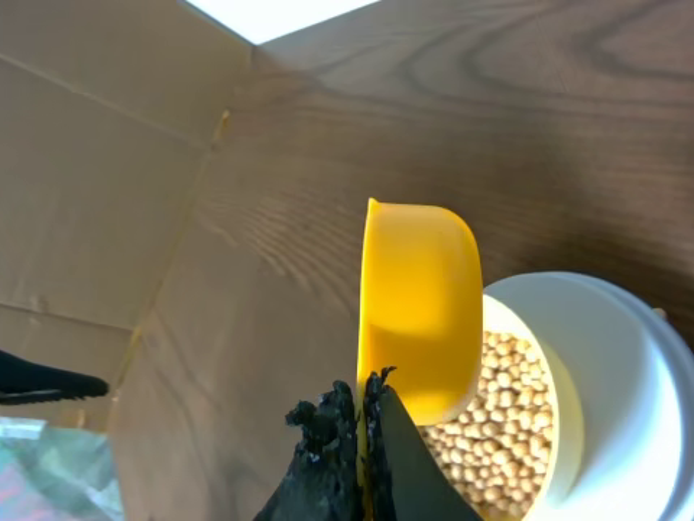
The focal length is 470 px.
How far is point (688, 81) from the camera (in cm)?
25.9
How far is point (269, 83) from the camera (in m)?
0.788
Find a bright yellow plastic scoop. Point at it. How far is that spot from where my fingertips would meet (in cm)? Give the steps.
Where the fingertips would meet: at (344, 430), depth ≈ 9.5 cm
Bright yellow plastic scoop: at (422, 268), depth ≈ 12.2 cm
Forward = object depth - fingertip depth = 12.2 - 9.5 = 2.7 cm
Right of the fingertips ≈ 2.0 cm
Down from the fingertips ≈ -3.2 cm
Distance = √(forward² + right² + down²) = √(2.7² + 2.0² + (-3.2)²) = 4.6 cm
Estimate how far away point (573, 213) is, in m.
0.289
